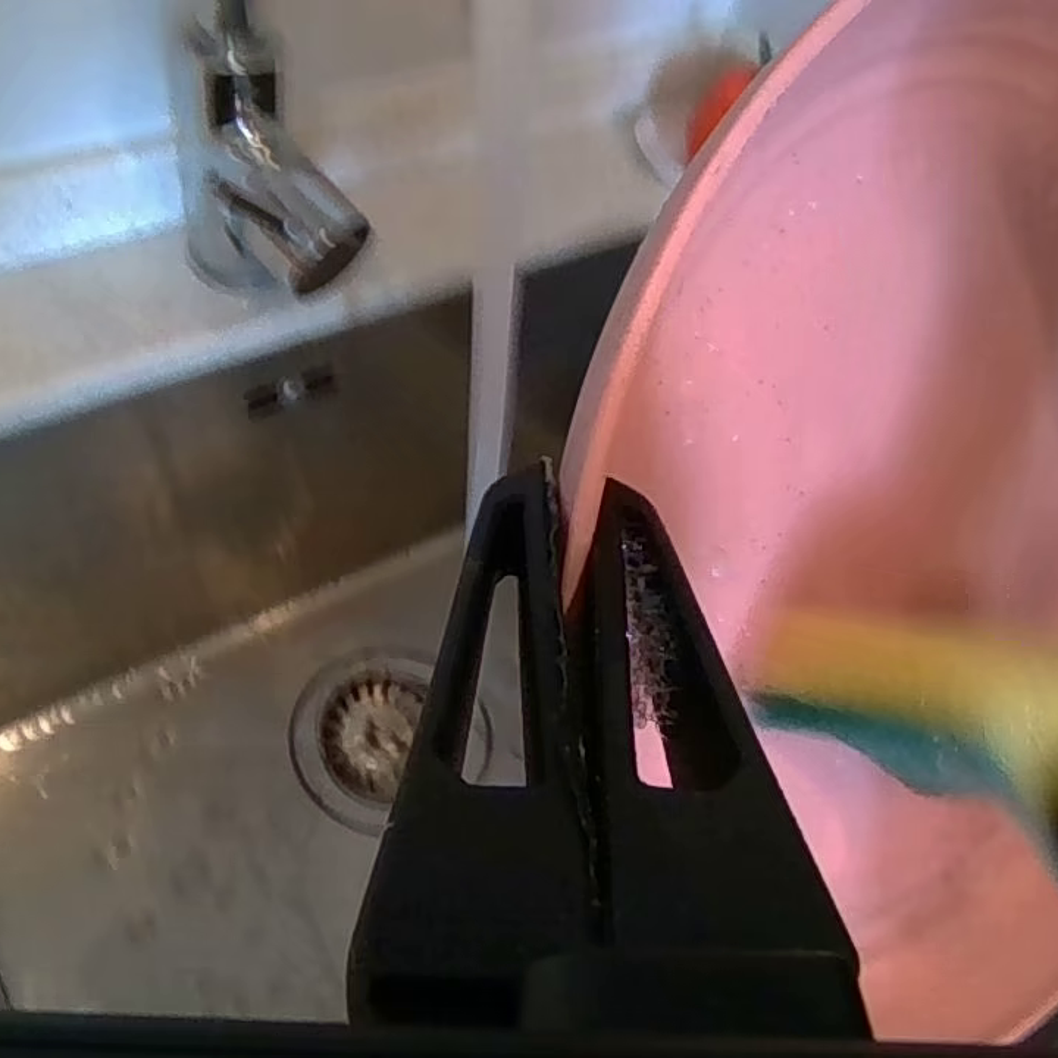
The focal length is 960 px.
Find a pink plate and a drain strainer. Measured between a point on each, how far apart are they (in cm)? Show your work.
Pink plate: at (952, 401), depth ≈ 17.4 cm
Drain strainer: at (365, 695), depth ≈ 55.7 cm
Offset across the image ≈ 18.5 cm
Depth offset = 55.7 - 17.4 = 38.3 cm
Total distance = √(offset across the image² + depth offset²) = √(18.5² + 38.3²) = 42.5 cm
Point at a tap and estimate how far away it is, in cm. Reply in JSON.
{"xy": [274, 222], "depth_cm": 38.9}
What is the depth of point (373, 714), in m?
0.552
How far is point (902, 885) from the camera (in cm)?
18.6
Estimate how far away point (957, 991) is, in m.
0.176
